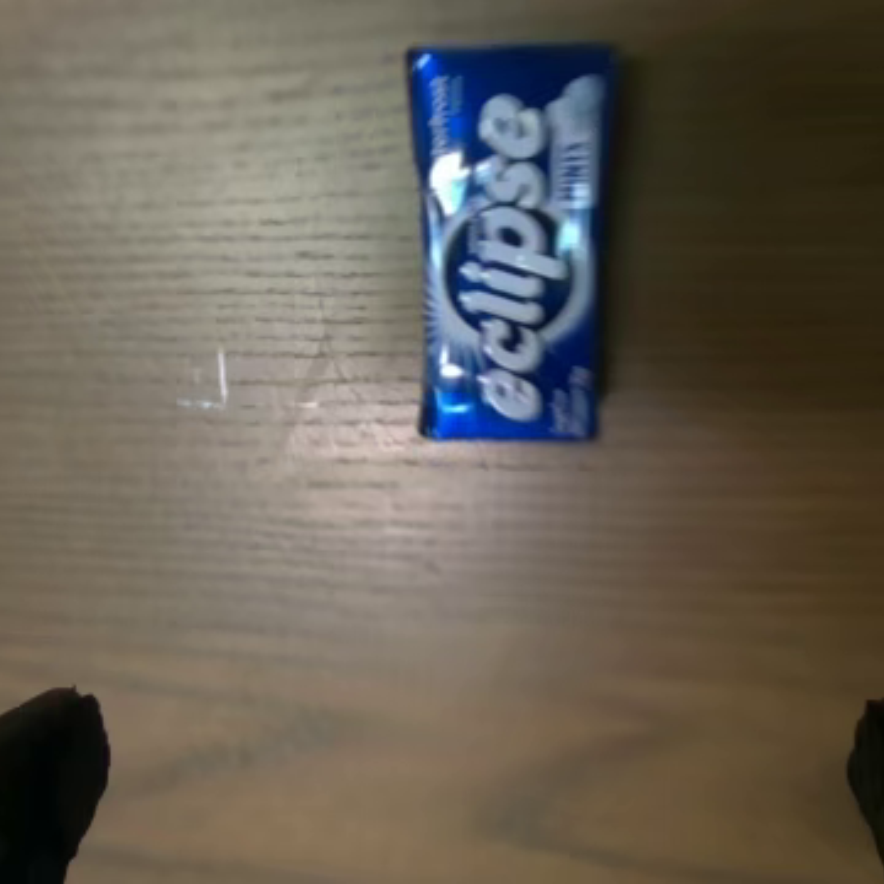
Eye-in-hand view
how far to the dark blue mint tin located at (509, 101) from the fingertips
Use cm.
10.4
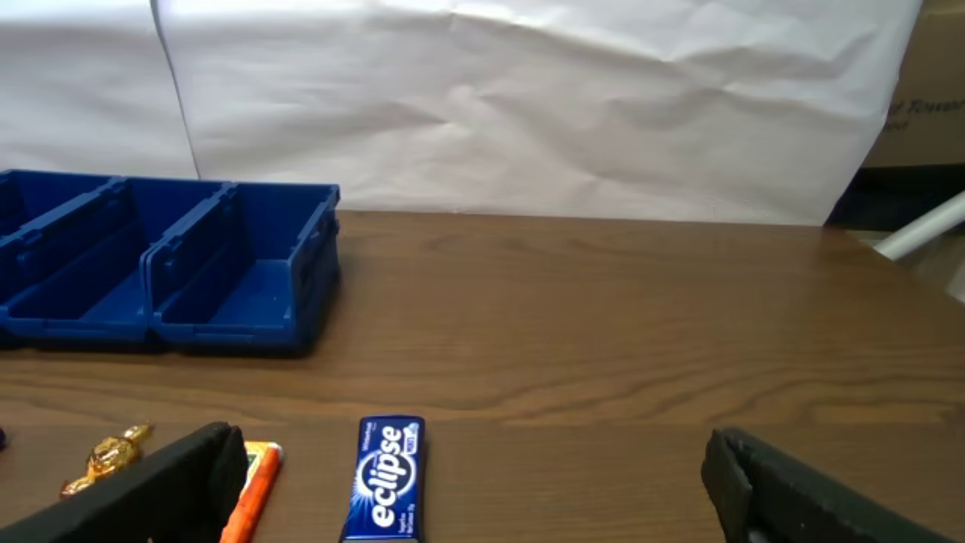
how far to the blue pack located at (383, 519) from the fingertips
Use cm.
17.3
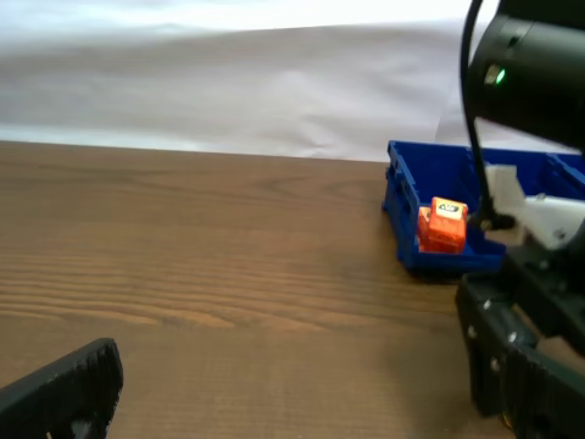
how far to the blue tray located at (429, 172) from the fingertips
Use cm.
43.7
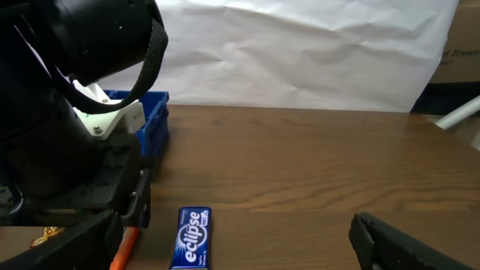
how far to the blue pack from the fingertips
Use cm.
18.2
